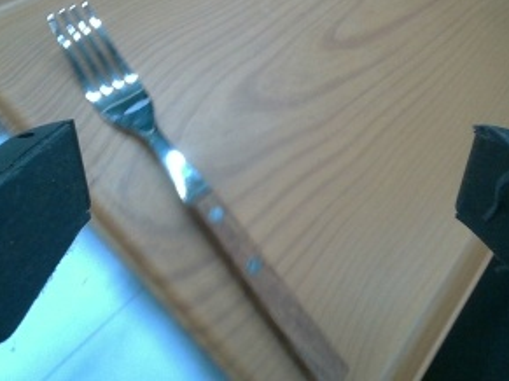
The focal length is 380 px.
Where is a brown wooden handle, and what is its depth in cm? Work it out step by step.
Position in the image: (317, 355)
Opposite edges: (257, 298), (281, 280)
Size in the image = √((281 - 257)² + (298 - 280)²) = 30 px
Physical size ≈ 1.4 cm
Distance = focal length · physical size / size in the image = 380 · 1.4 / 30 = 17.7 cm
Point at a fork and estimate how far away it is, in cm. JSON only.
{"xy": [116, 95], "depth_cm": 17.7}
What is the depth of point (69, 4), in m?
0.191
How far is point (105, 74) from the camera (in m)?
0.179
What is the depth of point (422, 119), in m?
0.230
